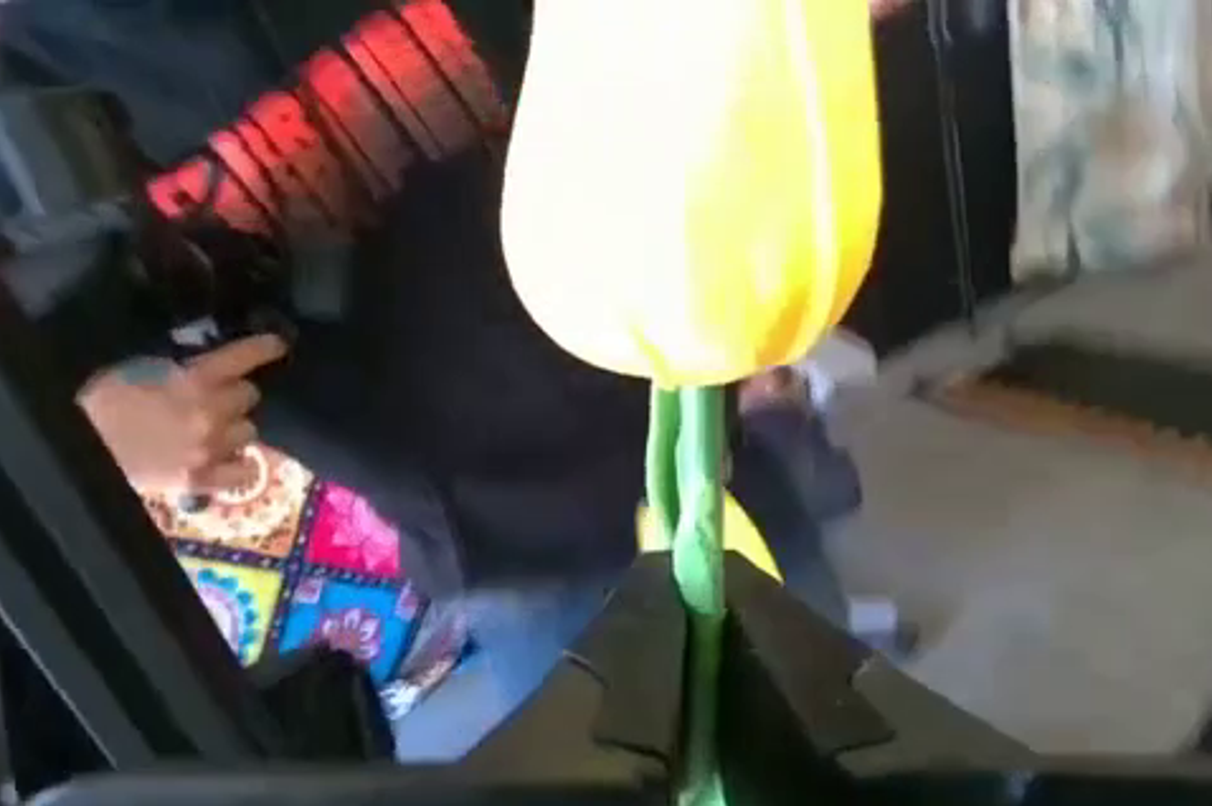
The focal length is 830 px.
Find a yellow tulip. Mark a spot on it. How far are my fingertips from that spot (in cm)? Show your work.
Where the fingertips would meet: at (682, 594), depth ≈ 10.9 cm
Yellow tulip: at (693, 178), depth ≈ 7.9 cm
Ahead = object depth - fingertip depth = 7.9 - 10.9 = -3.0 cm
Right of the fingertips ≈ -0.2 cm
Down from the fingertips ≈ -4.5 cm
Distance = √(ahead² + right² + down²) = √((-3.0)² + (-0.2)² + (-4.5)²) = 5.4 cm
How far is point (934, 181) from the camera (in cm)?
275.8
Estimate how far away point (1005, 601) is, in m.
1.88
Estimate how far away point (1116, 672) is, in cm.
161.2
